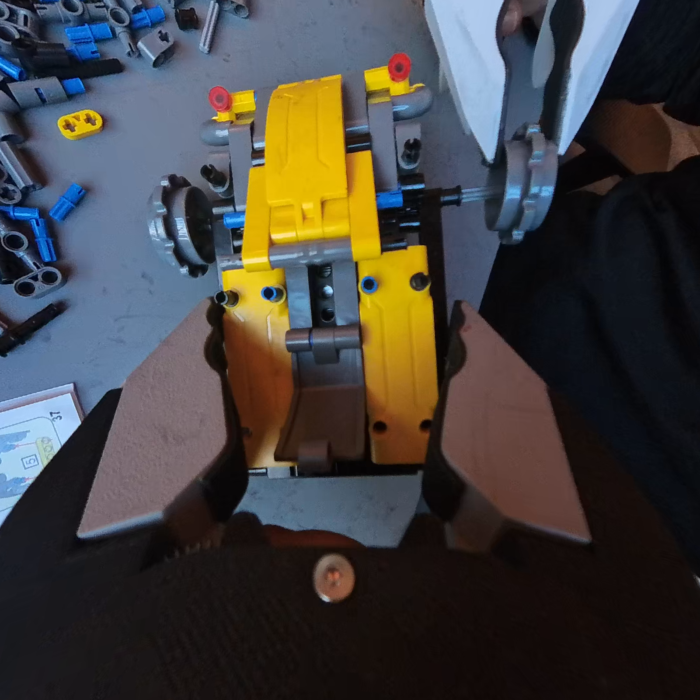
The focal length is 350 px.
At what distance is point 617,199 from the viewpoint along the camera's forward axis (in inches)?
11.74

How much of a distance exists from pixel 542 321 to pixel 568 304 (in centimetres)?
2.3

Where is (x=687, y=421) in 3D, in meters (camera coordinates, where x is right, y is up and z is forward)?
(0.219, -0.046, 0.241)

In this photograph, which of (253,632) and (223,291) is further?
(223,291)

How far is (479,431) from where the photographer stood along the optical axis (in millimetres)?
79

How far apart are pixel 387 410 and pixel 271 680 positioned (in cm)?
8.1

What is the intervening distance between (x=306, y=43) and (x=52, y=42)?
4.55 inches

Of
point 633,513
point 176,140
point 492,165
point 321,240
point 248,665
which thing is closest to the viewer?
point 248,665

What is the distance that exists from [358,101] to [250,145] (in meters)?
0.041

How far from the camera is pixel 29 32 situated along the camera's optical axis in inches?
4.65

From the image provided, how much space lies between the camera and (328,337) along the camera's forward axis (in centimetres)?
11.3

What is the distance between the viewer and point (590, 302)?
10.93 inches

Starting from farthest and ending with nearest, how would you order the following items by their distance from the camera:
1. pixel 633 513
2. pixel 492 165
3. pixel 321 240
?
pixel 492 165
pixel 321 240
pixel 633 513

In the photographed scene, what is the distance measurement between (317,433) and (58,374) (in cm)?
10.8

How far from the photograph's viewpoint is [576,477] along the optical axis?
0.070 metres

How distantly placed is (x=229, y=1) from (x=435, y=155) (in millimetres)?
139

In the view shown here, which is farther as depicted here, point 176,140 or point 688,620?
point 176,140

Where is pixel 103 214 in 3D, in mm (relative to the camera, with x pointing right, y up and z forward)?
(-102, 56, 139)

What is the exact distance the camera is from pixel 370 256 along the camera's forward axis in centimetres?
10.1

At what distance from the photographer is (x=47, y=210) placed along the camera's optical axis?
0.425 feet

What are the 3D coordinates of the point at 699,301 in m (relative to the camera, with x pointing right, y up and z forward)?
(0.227, 0.033, 0.238)

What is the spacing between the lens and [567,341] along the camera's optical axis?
0.289 meters
